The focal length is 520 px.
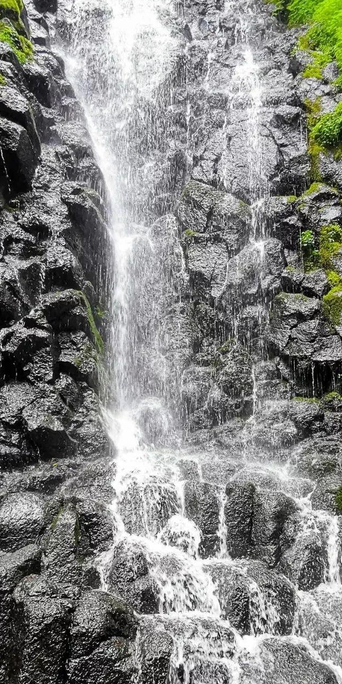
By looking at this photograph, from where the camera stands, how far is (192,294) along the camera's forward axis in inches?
464

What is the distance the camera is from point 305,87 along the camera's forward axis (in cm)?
1412

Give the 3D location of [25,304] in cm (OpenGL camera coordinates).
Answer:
(-248, 57, -937)

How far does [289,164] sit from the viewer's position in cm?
1283

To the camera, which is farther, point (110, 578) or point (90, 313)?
point (90, 313)

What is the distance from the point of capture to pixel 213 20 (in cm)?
1881

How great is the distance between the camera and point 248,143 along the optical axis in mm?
13778

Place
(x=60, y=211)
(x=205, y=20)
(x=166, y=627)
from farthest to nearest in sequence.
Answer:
(x=205, y=20)
(x=60, y=211)
(x=166, y=627)

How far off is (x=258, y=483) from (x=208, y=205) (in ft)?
23.8

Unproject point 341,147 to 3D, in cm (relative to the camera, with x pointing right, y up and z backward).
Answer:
(388, 429, -1234)

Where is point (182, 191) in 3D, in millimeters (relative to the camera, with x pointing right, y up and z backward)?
(319, 3566, -13519)

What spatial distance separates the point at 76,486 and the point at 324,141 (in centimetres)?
973

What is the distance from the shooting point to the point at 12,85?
459 inches

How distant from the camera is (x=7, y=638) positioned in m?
5.06

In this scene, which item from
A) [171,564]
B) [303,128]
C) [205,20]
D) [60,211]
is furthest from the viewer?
[205,20]

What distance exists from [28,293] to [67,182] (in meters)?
3.43

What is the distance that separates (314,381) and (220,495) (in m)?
3.53

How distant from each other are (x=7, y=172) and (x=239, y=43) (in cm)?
1025

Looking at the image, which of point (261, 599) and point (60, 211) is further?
point (60, 211)

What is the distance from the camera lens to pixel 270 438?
9175 mm

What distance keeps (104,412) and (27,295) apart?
2417mm

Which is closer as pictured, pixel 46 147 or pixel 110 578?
pixel 110 578

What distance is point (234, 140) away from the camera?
1404 cm
